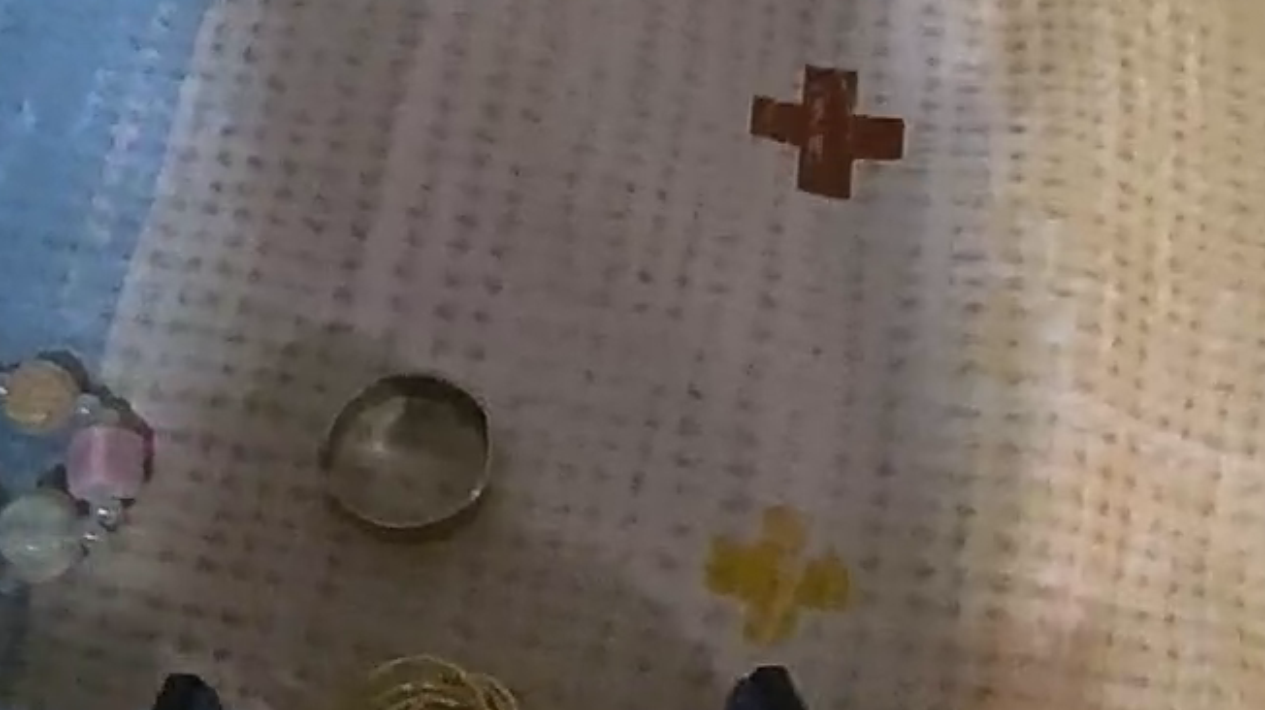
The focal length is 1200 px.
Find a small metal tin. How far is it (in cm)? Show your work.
Position in the image: (406, 452)
Endpoints: (319, 456), (491, 456)
Apparent span = 491 - 319 = 172 px
Actual span ≈ 2.0 cm
Depth = focal length · actual span / apparent span = 1200 · 2.0 / 172 = 14.0 cm
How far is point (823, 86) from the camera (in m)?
0.148
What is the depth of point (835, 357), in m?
0.137
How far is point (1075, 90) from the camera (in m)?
0.146
